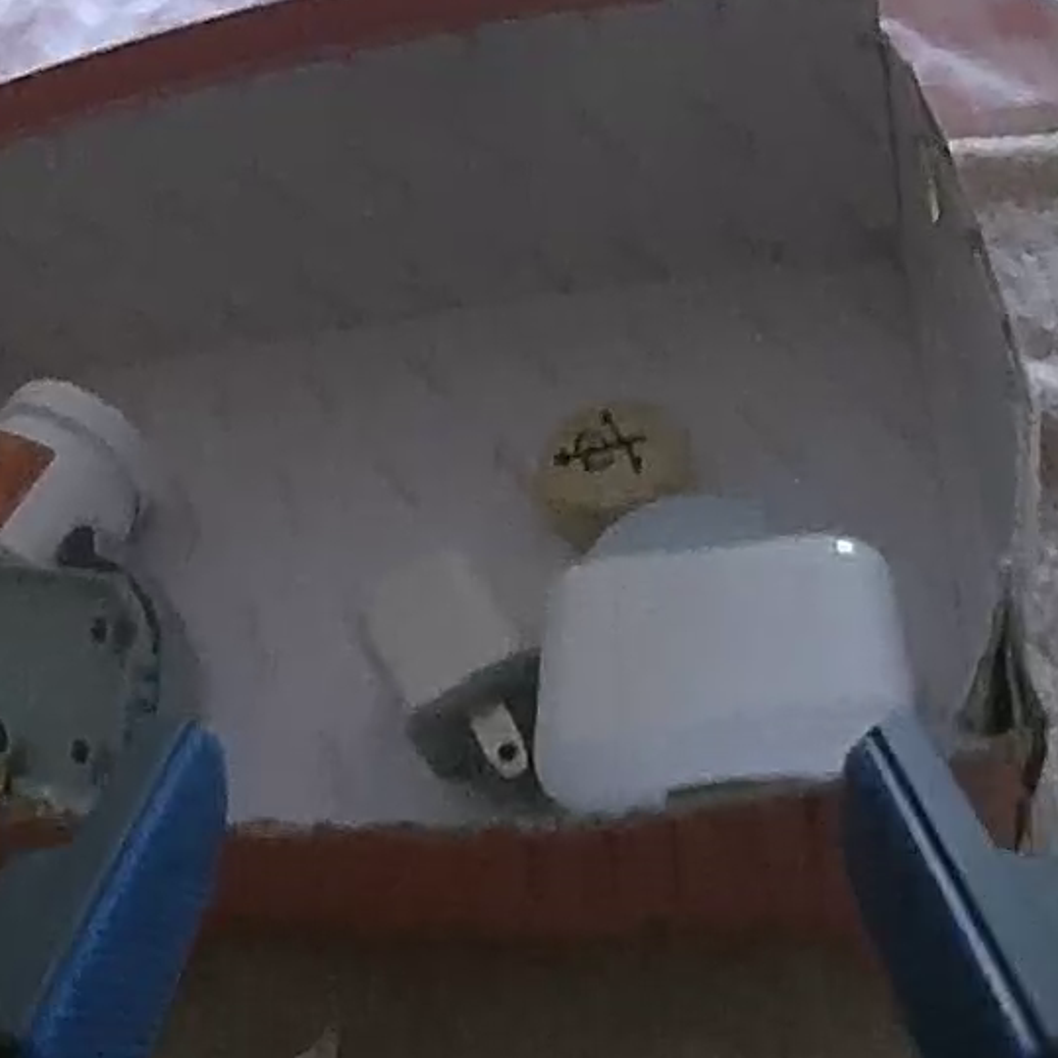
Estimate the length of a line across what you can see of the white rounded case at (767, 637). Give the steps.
Actual size: about 5.3 cm
Edge pixels: (541, 673), (900, 617)
Size in pixels = sqrt((900 - 541)^2 + (673 - 617)^2) = 363 px
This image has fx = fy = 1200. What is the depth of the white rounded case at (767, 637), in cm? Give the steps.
Distance = focal length * actual size / size in pixels = 1200 * 5.3 / 363 = 17.5 cm
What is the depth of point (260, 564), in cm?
25.3
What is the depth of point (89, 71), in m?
0.261
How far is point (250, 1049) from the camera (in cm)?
17.7
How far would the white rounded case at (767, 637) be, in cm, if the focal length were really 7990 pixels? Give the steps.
Distance = focal length * actual size / size in pixels = 7990 * 5.3 / 363 = 116.7 cm
